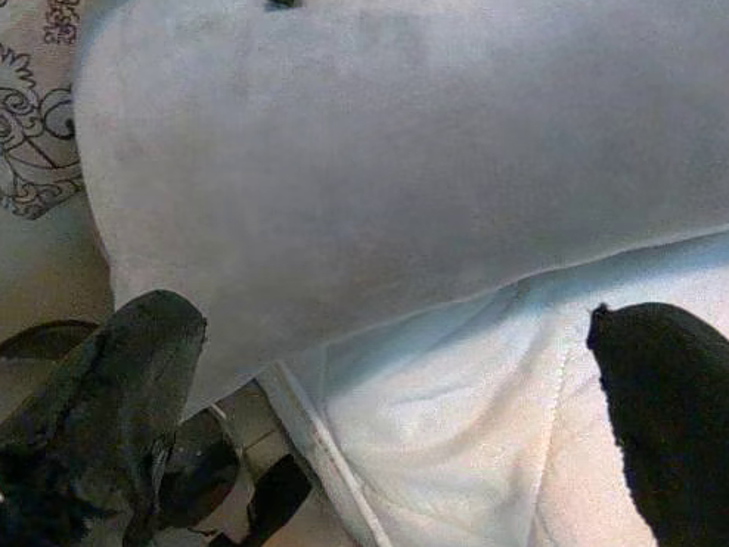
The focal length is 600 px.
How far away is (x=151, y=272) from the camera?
0.710 feet

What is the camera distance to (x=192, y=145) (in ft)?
0.685

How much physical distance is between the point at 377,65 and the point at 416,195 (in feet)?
0.144

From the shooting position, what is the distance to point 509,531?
0.248 m

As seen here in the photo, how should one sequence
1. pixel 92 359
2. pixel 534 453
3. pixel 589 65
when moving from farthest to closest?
pixel 534 453 → pixel 589 65 → pixel 92 359

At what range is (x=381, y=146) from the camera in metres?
0.198

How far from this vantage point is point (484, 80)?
0.191 meters

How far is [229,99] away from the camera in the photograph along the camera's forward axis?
0.670 feet

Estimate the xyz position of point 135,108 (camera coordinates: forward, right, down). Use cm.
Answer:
(21.7, -8.3, -6.0)

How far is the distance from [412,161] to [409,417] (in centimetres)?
13.2

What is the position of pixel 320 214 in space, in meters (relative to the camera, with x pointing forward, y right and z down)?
(0.206, -0.015, -0.020)

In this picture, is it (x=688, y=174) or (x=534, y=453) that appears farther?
(x=534, y=453)

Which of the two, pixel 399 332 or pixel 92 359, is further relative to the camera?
pixel 399 332

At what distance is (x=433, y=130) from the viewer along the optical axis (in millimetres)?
196

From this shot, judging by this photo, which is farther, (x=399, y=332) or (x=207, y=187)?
(x=399, y=332)

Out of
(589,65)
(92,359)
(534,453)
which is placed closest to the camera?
(92,359)

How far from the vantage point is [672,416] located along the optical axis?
7.9cm

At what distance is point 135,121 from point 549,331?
0.191m

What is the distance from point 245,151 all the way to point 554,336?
156mm

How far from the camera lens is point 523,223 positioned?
210mm

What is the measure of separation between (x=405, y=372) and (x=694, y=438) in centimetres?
21.5

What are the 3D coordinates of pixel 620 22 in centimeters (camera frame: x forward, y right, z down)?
(18.1, 7.6, -7.4)

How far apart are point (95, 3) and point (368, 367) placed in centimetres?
20.1
